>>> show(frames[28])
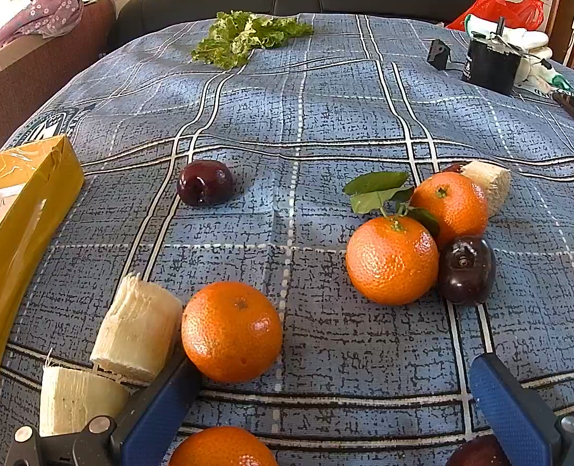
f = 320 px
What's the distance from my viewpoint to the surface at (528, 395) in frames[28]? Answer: approx. 6.1 centimetres
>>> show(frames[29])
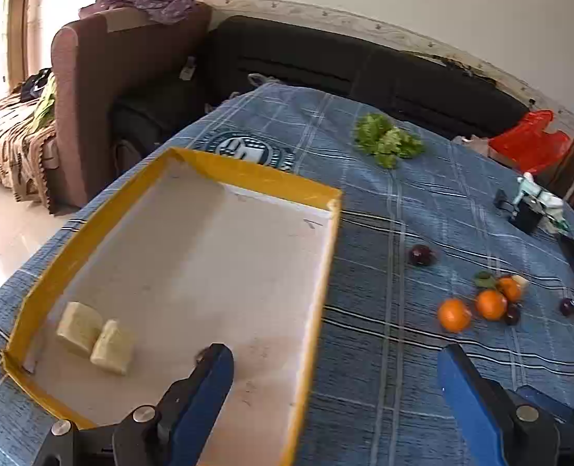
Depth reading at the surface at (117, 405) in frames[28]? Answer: approx. 8.9 centimetres
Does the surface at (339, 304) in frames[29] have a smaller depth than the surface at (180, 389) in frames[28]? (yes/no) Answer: no
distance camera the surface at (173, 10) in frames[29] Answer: approx. 106.7 centimetres
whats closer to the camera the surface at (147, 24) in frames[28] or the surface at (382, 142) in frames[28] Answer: the surface at (382, 142) in frames[28]
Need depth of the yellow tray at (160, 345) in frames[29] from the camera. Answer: approx. 22.7 centimetres
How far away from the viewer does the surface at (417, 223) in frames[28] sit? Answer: approx. 11.3 centimetres
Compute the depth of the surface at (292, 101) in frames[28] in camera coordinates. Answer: approx. 22.5 centimetres
